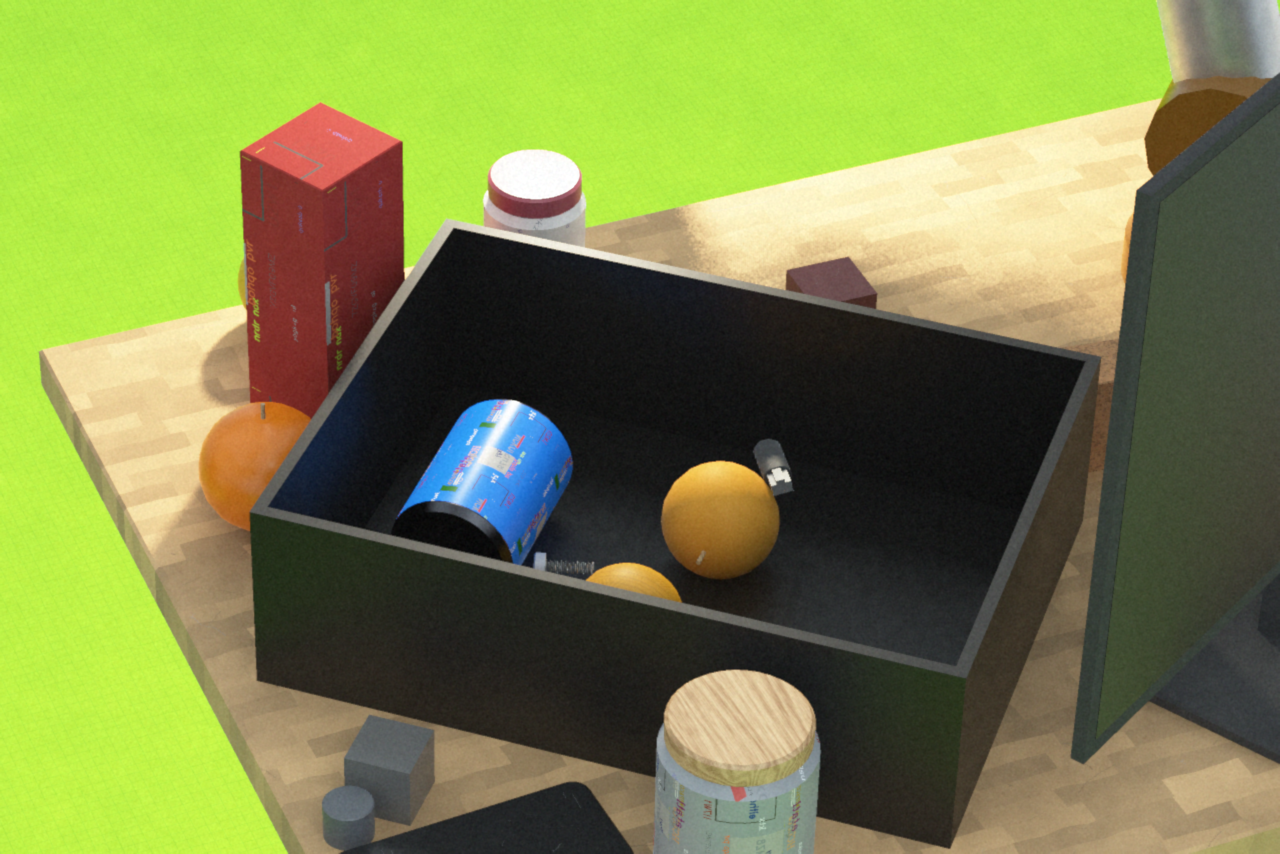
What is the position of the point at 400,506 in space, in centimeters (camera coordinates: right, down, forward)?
(-14.1, 4.7, 240.3)

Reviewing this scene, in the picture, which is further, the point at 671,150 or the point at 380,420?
the point at 671,150

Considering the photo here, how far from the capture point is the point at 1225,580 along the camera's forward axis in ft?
7.034

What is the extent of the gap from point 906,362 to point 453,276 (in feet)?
0.922

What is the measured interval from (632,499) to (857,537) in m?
0.135

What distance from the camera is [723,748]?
81.76 inches

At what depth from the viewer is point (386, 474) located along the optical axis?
2405mm

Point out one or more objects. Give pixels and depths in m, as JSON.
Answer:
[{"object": "cylinder", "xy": [348, 817], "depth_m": 2.159}, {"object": "cube", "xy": [392, 767], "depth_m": 2.170}]

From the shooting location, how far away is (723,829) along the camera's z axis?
208.7 cm

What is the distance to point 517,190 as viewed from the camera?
2.461 m

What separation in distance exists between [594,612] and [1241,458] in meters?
0.350

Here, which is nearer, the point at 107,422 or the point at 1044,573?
the point at 1044,573

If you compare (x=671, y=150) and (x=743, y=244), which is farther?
(x=671, y=150)

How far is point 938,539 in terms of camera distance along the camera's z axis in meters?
2.390

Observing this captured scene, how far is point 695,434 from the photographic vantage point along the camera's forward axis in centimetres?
246.0

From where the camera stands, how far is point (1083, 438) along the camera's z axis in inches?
92.13

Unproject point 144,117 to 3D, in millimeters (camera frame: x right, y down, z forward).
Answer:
(-514, -321, 4248)

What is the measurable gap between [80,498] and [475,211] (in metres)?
0.590
